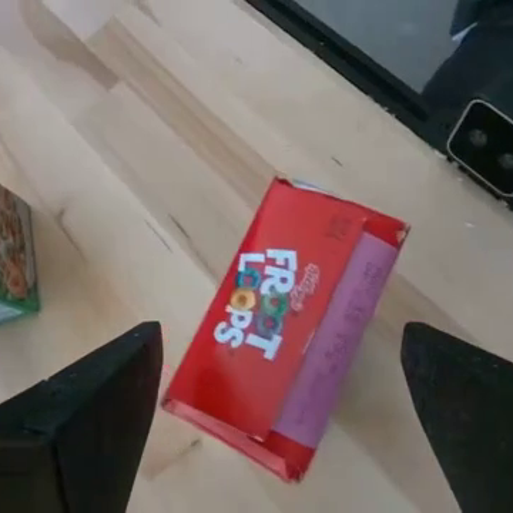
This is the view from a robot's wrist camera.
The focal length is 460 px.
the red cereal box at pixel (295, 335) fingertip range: 0.004 m.
